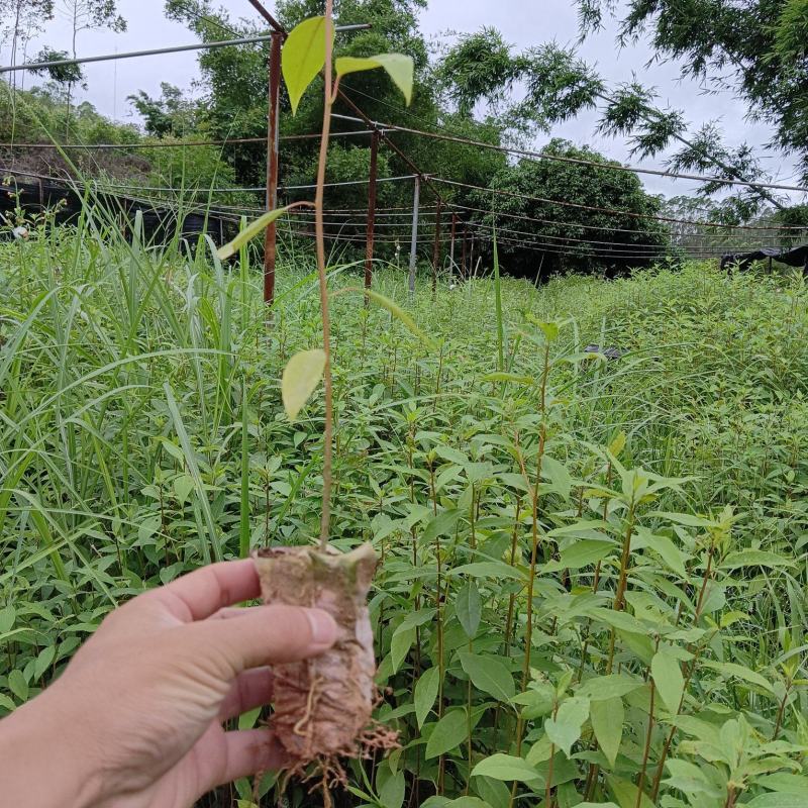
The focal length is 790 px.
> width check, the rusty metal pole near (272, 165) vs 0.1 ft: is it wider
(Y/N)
Y.
